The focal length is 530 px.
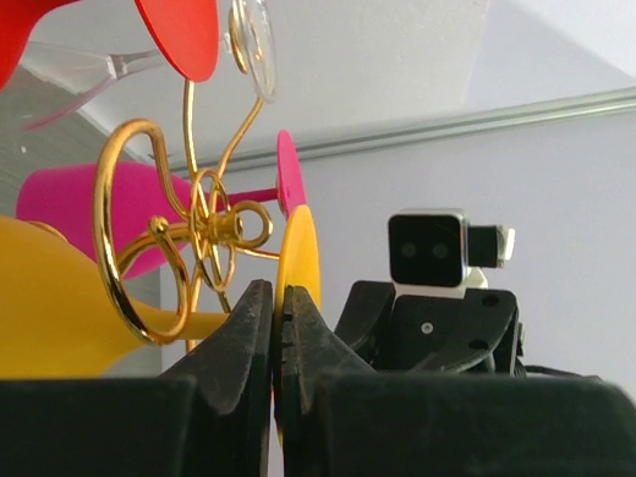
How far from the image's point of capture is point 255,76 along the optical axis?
27.6cm

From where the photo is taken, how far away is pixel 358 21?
66.0 centimetres

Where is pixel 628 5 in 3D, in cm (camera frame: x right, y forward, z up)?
(39.4, 68.8, 29.7)

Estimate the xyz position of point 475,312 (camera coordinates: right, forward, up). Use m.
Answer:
(0.070, 0.244, -0.033)

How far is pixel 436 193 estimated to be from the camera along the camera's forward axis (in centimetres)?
94.5

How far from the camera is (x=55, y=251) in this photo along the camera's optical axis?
15.9cm

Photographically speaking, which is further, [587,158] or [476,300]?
[587,158]

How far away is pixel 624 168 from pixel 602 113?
10.3cm

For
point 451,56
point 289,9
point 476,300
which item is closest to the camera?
point 476,300

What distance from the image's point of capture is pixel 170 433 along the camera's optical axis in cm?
3.3

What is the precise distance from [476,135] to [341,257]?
324mm

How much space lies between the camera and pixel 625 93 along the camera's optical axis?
0.91 metres

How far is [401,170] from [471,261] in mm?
681

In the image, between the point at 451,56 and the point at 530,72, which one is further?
the point at 530,72

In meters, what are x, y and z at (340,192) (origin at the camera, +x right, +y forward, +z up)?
(0.039, 0.969, 0.084)

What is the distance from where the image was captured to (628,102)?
912mm

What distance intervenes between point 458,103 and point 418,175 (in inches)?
5.50

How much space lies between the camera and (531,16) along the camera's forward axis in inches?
27.19

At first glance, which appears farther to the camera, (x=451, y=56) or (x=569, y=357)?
(x=569, y=357)

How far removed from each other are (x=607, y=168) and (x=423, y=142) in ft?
1.00

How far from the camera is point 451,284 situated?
29.2 cm

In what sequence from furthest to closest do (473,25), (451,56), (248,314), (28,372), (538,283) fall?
(538,283), (451,56), (473,25), (28,372), (248,314)

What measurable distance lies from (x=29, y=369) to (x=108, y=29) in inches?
22.76
